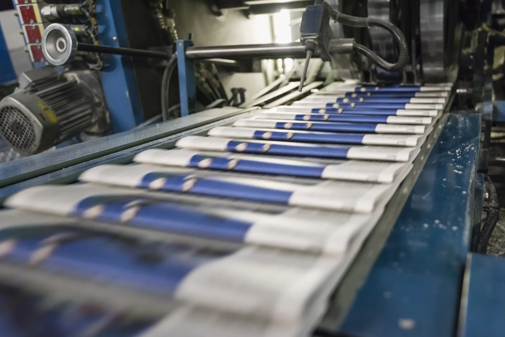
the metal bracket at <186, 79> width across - 0.034 metres
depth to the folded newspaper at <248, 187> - 0.570 metres
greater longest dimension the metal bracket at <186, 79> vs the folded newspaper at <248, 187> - The folded newspaper
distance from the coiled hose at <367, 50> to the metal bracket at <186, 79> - 0.380 metres
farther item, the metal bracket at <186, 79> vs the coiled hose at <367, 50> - The metal bracket
